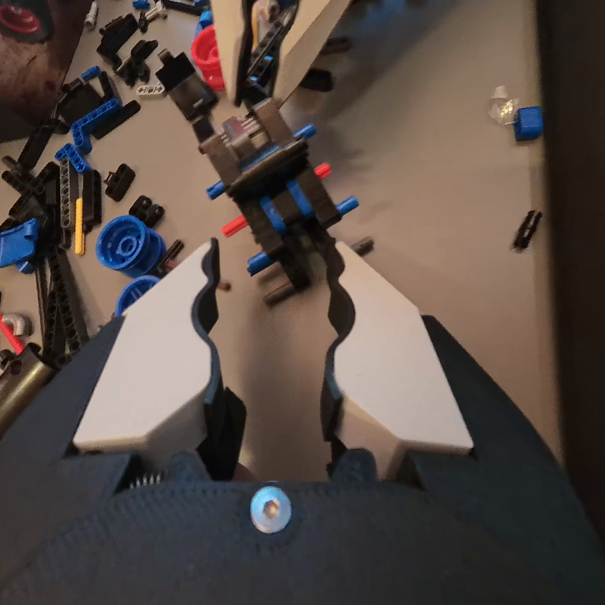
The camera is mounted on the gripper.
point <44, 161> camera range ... 8.7 in
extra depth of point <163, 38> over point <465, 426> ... 6.1 in
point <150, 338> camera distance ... 3.2 in
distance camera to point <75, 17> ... 9.3 in
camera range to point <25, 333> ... 7.3 in
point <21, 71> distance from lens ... 8.0 in
